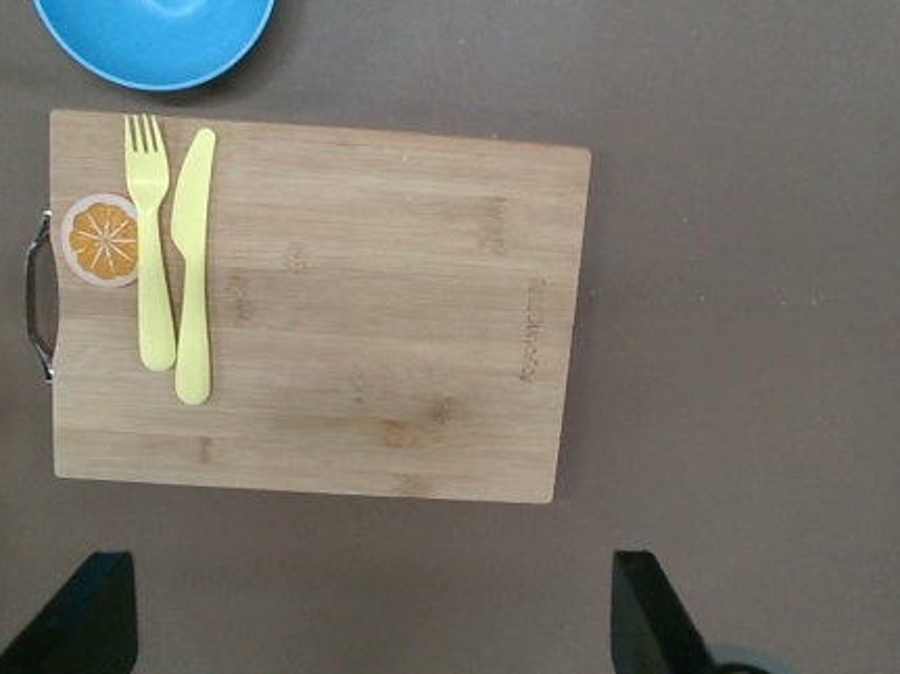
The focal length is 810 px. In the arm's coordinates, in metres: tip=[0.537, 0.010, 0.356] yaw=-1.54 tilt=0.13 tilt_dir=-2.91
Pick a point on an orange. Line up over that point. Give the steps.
Orange: pixel (101, 222)
Spot straight below the gripper: (393, 242)
Gap right in the picture ≈ -0.177 m
Gap up in the picture ≈ 0.018 m
Picture right, in the arm's axes = (cos(yaw), sin(yaw)) = (cos(-1.54), sin(-1.54)) = (0.031, -1.000)
Picture up, in the arm's axes = (-sin(yaw), cos(yaw)) = (1.000, 0.031)
Move = gap right · picture right + gap up · picture up = -0.177 · (0.031, -1.000) + 0.018 · (1.000, 0.031) = (0.013, 0.178) m
New position = tip + move = (0.537, 0.010) + (0.013, 0.178) = (0.550, 0.188) m
Length of the move = √(0.013² + 0.178²) = 0.178 m
Lined up before the move (within 0.02 m)? 0.178 ≥ 0.02, so no
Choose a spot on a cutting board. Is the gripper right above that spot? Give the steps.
Cutting board: pixel (393, 270)
Spot straight below the gripper: (393, 242)
Gap right in the picture ≈ -0.001 m
Gap up in the picture ≈ -0.018 m
Picture right, in the arm's axes = (cos(yaw), sin(yaw)) = (cos(-1.54), sin(-1.54)) = (0.031, -1.000)
Picture up, in the arm's axes = (-sin(yaw), cos(yaw)) = (1.000, 0.031)
Move = gap right · picture right + gap up · picture up = -0.001 · (0.031, -1.000) + (-0.018) · (1.000, 0.031) = (-0.018, 0.000) m
New position = tip + move = (0.537, 0.010) + (-0.018, 0.000) = (0.519, 0.010) m
Length of the move = √((-0.018)² + 0.000²) = 0.018 m
Lined up (within 0.02 m)? 0.018 < 0.02, so yes
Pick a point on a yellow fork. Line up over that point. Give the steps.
Yellow fork: pixel (149, 161)
Spot straight below the gripper: (393, 242)
Gap right in the picture ≈ -0.144 m
Gap up in the picture ≈ 0.054 m
Picture right, in the arm's axes = (cos(yaw), sin(yaw)) = (cos(-1.54), sin(-1.54)) = (0.031, -1.000)
Picture up, in the arm's axes = (-sin(yaw), cos(yaw)) = (1.000, 0.031)
Move = gap right · picture right + gap up · picture up = -0.144 · (0.031, -1.000) + 0.054 · (1.000, 0.031) = (0.050, 0.146) m
New position = tip + move = (0.537, 0.010) + (0.050, 0.146) = (0.587, 0.156) m
Length of the move = √(0.050² + 0.146²) = 0.154 m
Lined up before the move (within 0.02 m)? 0.154 ≥ 0.02, so no
